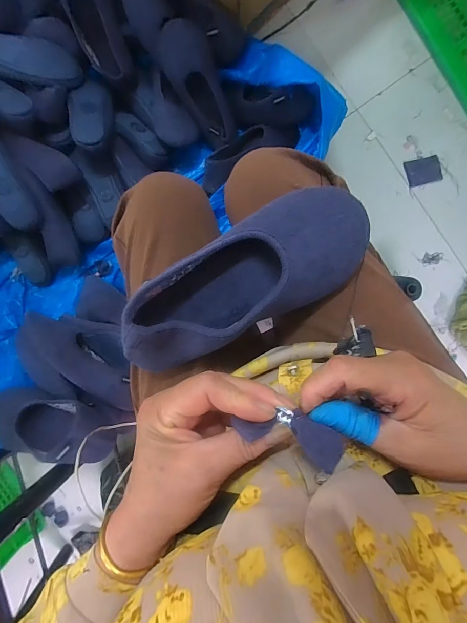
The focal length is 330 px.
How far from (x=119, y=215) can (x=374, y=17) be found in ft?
2.769

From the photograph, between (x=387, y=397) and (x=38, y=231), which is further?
(x=38, y=231)

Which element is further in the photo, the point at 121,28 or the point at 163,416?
the point at 121,28

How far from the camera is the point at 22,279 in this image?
2.742 ft

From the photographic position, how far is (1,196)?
699 millimetres

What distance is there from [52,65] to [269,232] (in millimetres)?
725

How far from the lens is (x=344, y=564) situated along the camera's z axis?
0.497 ft

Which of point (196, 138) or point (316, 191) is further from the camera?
point (196, 138)

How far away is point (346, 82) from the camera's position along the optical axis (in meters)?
0.801

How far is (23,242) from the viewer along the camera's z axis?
0.791 m

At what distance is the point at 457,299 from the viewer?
797 mm

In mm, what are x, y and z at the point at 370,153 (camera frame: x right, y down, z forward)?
(329, -380, 796)

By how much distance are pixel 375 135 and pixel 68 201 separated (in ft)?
2.418

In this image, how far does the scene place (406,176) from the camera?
0.796 metres

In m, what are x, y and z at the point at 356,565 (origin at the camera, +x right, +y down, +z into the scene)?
(0.057, 0.117, 0.153)

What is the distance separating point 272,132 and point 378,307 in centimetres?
57.4

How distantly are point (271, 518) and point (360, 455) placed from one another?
89 mm

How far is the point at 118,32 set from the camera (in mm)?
708

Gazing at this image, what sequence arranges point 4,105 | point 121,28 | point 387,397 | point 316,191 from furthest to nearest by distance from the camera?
point 121,28 → point 4,105 → point 316,191 → point 387,397

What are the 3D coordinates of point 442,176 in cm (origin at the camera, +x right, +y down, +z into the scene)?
(49.7, -32.1, 78.8)

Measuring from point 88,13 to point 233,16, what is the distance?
0.288 metres

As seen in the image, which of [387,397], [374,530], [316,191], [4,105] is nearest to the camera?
[374,530]

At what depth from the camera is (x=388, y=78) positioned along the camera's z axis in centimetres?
79.3
